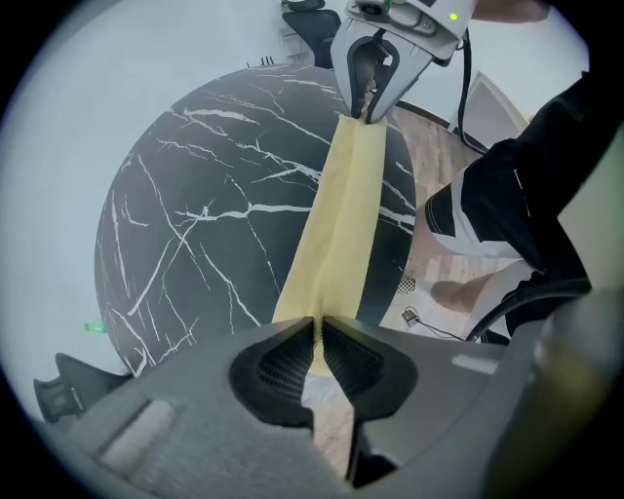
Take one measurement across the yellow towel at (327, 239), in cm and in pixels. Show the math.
True size: about 6.5 cm
Edges: (303, 231), (370, 254)
Size in pixels = sqrt((370 - 303)^2 + (254 - 231)^2) = 71 px
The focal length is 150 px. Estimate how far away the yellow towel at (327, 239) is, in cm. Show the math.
Distance from the camera = focal length * true size / size in pixels = 150 * 6.5 / 71 = 13.7 cm
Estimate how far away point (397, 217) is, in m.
0.131
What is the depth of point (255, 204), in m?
0.142
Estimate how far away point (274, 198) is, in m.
0.142
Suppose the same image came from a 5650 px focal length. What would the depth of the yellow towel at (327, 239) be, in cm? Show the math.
Distance from the camera = focal length * true size / size in pixels = 5650 * 6.5 / 71 = 517.3 cm
